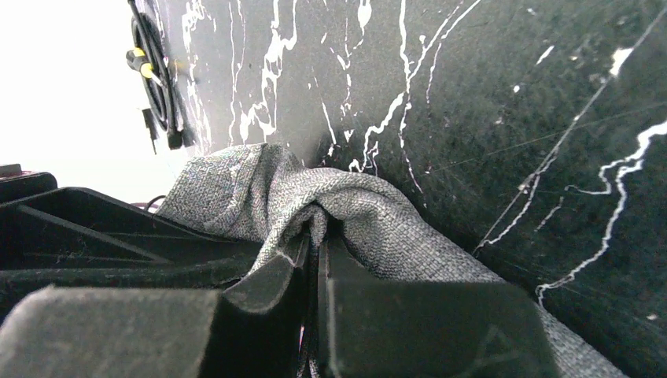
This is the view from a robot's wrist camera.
<question>In terms of depth, which comes first from the camera: point x=336, y=199 or point x=118, y=16?</question>
<answer>point x=336, y=199</answer>
<question>what's the real distance point x=352, y=242 to point x=506, y=120
[cm] Leave out the unit.</question>
<answer>6.3</answer>
<question>Estimate depth: point x=352, y=242. [cm] Leave out the unit.</question>
<answer>12.0</answer>
<question>Range to point x=572, y=30 (cm)? Leave out the unit.</question>
<answer>6.3</answer>
<question>Tell me the distance from the camera to point x=274, y=253. [cm] Leave out the unit.</question>
<answer>10.9</answer>
<question>Quick one: depth of point x=296, y=46 (cm)? Leave out the unit.</question>
<answer>14.1</answer>
<question>Taking depth into account, what's the distance between point x=274, y=253 and point x=118, y=16 (cm)? Leave out the unit.</question>
<answer>48.9</answer>
